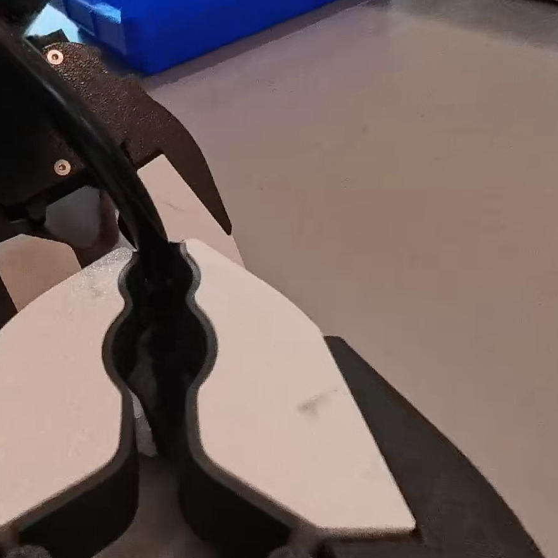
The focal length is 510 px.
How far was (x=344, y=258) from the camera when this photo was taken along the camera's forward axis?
0.264 m

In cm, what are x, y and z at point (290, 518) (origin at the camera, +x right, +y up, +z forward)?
(0.1, -3.0, 6.7)

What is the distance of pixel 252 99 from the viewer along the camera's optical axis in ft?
1.262

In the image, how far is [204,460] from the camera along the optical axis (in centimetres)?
7.2

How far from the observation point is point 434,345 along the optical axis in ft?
0.746

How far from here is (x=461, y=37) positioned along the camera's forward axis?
42.9cm

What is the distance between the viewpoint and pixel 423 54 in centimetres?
41.4

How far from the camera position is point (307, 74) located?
40.7 centimetres

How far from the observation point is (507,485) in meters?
0.187

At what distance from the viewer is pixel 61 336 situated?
88mm

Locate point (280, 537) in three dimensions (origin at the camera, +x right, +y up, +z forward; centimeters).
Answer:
(-0.1, -3.3, 6.7)
